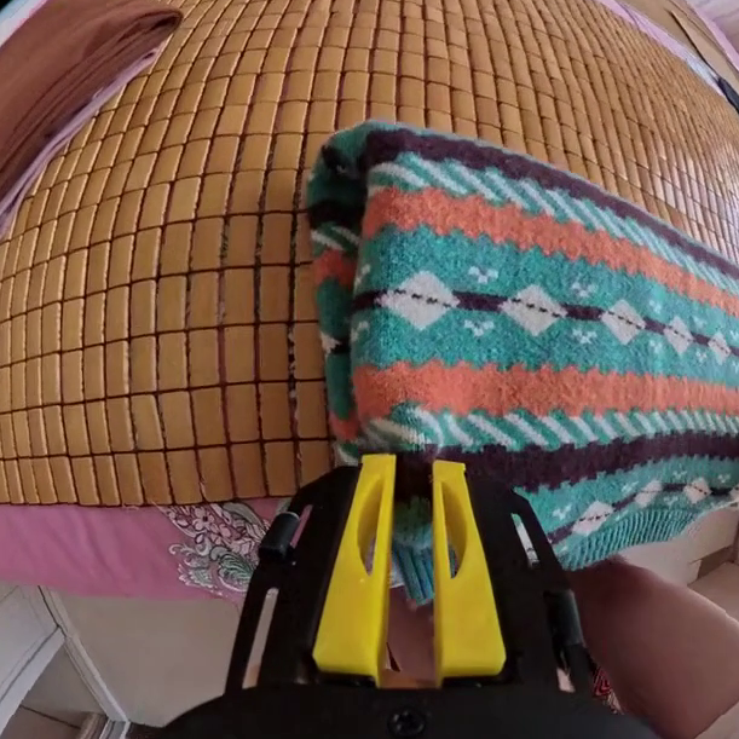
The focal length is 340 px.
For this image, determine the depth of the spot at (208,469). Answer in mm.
Approximately 223mm.

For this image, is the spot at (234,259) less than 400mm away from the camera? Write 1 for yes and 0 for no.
1

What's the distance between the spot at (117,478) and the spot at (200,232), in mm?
Close to 189mm.

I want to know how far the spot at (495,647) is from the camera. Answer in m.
Close to 0.049m.

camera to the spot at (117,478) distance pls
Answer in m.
0.215m or so.

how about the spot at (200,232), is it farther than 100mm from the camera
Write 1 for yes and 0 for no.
1

